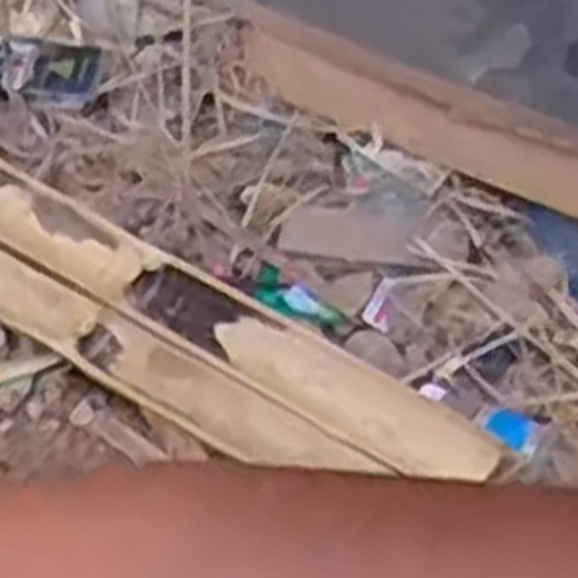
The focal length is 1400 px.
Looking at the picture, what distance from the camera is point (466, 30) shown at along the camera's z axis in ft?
3.318

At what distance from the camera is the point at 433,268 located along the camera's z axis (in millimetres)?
1046

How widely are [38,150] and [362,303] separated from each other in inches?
12.62

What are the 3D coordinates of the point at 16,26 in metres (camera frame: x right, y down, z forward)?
(-0.245, -0.236, 1.244)

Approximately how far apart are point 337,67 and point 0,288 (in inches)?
13.26

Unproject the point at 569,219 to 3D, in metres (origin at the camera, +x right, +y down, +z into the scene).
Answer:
(0.209, -0.052, 1.045)

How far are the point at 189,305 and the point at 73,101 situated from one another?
268 mm

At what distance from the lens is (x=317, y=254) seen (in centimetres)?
108.2

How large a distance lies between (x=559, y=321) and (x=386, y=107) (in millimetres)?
242

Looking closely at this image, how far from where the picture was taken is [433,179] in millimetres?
1111

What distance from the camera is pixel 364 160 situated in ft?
3.666

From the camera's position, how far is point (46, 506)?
34.0 centimetres

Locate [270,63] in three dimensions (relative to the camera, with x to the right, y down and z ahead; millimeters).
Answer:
(-16, -195, 1204)

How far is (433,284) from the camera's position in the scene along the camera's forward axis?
104.3 centimetres

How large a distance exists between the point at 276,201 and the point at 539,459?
0.979 ft

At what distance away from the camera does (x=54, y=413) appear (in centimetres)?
100.7

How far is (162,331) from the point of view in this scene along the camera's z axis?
3.309ft

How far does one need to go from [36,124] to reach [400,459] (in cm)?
45.3
